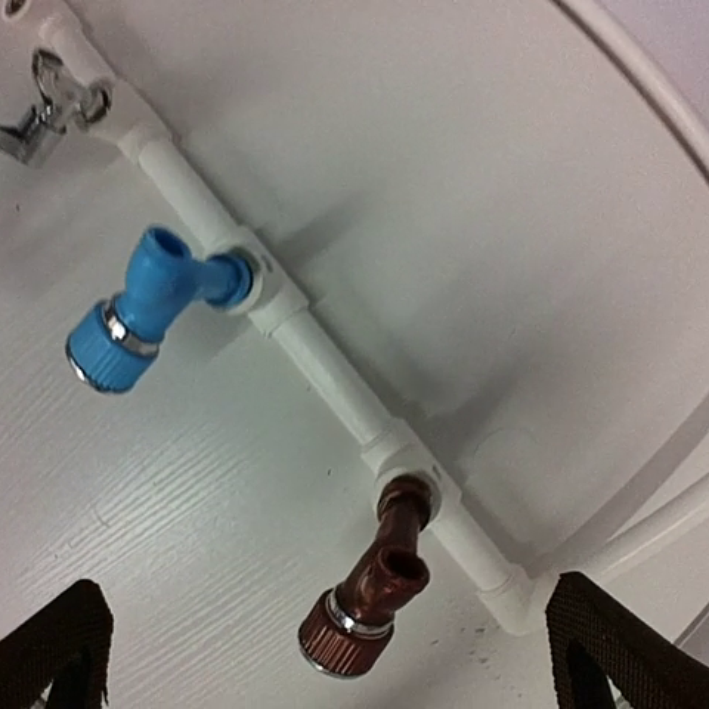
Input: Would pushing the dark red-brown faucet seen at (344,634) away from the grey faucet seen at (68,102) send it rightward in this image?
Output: yes
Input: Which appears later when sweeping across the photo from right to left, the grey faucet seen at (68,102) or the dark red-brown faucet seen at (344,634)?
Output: the grey faucet
